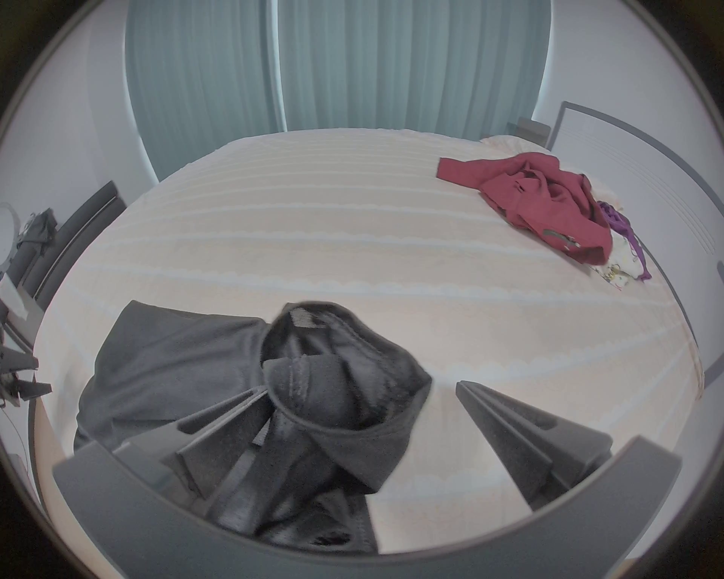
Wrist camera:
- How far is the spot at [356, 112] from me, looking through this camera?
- 101.4 cm
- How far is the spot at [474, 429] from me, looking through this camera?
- 10.4 cm
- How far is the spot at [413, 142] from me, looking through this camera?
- 61.9 cm
